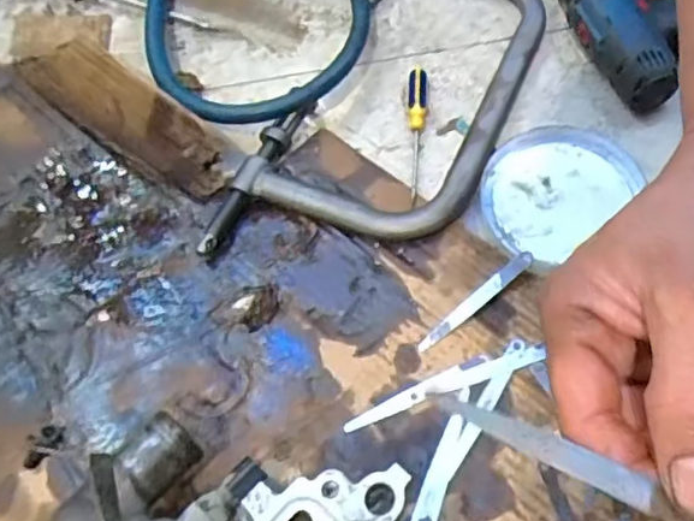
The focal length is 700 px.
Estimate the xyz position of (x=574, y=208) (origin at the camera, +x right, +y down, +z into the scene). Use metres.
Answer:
(0.168, -0.038, 0.495)

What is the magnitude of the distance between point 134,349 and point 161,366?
0.90 inches

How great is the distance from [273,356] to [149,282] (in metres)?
0.106

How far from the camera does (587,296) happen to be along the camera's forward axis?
0.728ft

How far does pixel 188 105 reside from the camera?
530 millimetres

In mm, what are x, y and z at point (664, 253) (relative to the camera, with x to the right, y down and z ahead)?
(96, -2, 201)

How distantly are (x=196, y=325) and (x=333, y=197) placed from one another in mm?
124

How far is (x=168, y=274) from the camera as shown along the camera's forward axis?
0.515 metres

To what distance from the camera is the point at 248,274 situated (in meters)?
0.509

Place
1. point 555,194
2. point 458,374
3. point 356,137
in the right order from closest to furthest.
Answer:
1. point 458,374
2. point 555,194
3. point 356,137

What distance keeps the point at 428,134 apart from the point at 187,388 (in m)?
0.249

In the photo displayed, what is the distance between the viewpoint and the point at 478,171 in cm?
50.9

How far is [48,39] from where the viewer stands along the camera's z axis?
2.053 feet

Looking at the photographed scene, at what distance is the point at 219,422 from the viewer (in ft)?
1.534

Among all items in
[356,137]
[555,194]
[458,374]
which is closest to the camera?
[458,374]

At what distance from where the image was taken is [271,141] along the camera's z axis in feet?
1.750

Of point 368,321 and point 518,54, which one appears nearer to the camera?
point 368,321

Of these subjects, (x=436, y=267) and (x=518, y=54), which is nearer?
(x=436, y=267)

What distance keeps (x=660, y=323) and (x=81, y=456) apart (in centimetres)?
37.8

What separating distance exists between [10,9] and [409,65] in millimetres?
357

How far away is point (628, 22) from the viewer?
0.517 metres

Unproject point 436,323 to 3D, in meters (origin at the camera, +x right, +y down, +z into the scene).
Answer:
(0.062, 0.041, 0.472)
